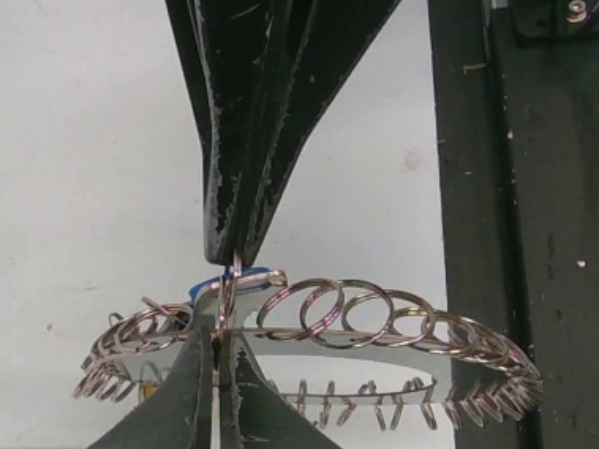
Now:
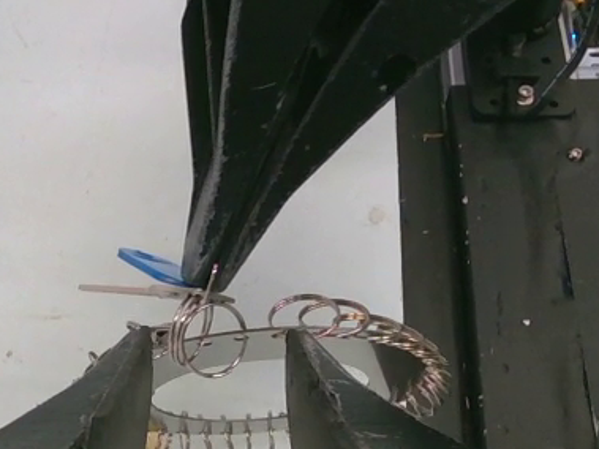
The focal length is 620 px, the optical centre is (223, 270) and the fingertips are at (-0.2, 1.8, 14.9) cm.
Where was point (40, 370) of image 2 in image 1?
[79, 341]
